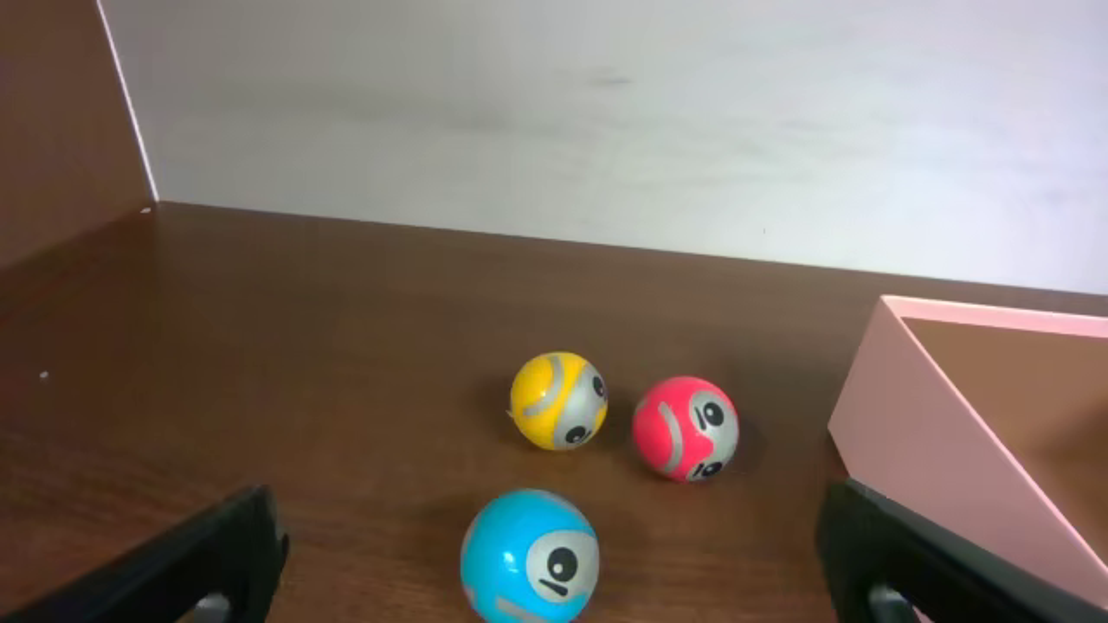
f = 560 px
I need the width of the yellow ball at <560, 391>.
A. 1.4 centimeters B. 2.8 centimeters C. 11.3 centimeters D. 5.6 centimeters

D. 5.6 centimeters

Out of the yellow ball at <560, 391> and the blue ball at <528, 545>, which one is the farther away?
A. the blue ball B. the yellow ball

B. the yellow ball

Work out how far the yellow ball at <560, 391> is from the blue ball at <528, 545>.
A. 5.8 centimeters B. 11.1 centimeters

B. 11.1 centimeters

